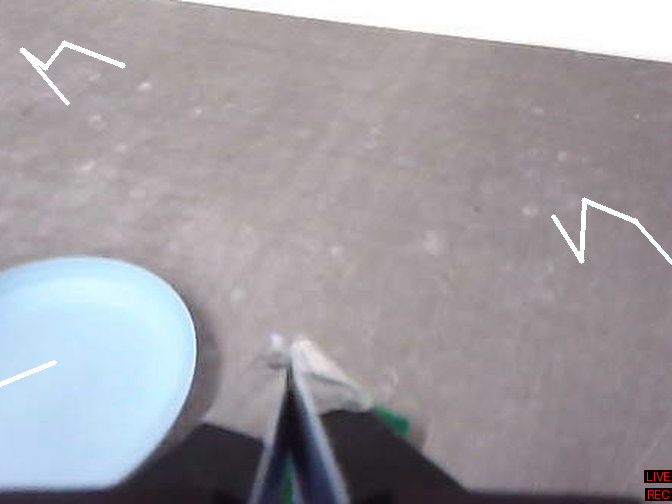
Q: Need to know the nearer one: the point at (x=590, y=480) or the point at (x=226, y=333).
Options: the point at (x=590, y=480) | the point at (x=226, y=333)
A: the point at (x=590, y=480)
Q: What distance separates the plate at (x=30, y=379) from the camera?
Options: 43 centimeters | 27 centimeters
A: 43 centimeters
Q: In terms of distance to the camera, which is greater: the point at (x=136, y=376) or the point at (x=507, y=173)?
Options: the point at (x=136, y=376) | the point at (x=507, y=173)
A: the point at (x=507, y=173)
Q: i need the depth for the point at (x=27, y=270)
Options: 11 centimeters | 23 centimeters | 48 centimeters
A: 48 centimeters
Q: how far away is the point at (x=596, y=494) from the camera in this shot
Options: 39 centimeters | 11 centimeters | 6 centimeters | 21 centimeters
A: 39 centimeters
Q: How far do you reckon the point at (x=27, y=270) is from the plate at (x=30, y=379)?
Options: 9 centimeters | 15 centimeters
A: 9 centimeters
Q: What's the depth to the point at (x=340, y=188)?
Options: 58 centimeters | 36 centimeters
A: 58 centimeters
